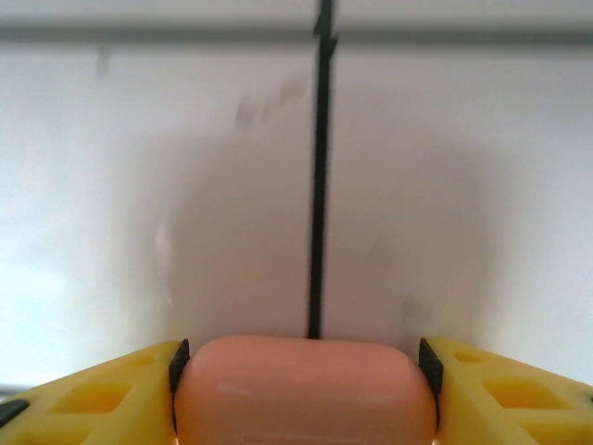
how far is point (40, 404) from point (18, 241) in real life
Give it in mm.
54 mm
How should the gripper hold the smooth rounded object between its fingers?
Gently but firmly, by its sides.
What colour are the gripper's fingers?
The gripper's fingers are yellow.
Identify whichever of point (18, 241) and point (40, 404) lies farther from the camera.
Point (18, 241)
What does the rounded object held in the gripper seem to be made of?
It seems to be made of smooth, shiny plastic.
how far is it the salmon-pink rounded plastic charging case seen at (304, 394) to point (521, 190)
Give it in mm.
68 mm
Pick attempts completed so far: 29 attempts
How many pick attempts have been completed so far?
29 attempts have been completed so far.
